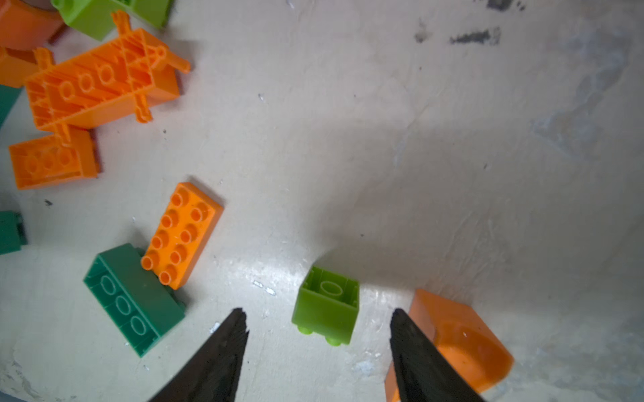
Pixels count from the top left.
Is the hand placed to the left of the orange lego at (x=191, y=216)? no
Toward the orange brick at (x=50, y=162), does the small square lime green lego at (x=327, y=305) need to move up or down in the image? up
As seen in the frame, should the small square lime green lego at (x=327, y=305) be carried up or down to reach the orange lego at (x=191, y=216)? up
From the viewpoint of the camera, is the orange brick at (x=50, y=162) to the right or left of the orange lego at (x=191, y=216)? left
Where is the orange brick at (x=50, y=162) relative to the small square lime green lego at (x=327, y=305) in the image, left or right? left
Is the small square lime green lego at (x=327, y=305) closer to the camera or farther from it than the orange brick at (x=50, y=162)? closer
